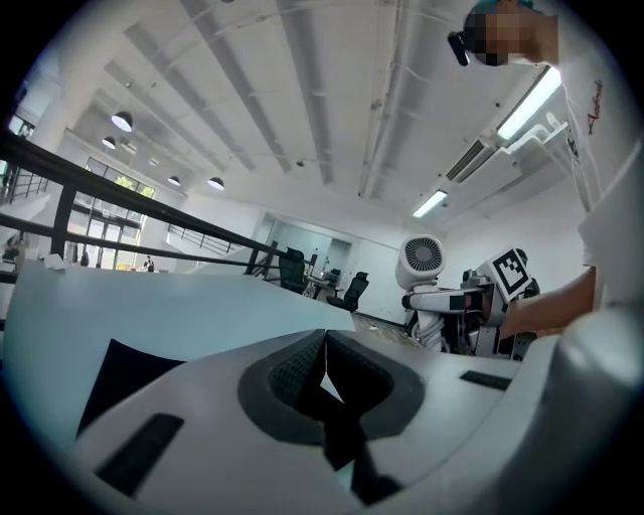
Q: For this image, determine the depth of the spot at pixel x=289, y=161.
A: Maybe 423.2 cm.
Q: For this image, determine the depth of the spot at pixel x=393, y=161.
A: Maybe 280.9 cm.
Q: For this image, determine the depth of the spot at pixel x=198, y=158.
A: Maybe 423.4 cm.
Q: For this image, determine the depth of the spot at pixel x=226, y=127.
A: Maybe 303.6 cm.
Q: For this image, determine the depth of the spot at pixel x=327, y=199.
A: Maybe 475.6 cm.
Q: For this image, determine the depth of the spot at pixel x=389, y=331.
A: Maybe 339.3 cm.
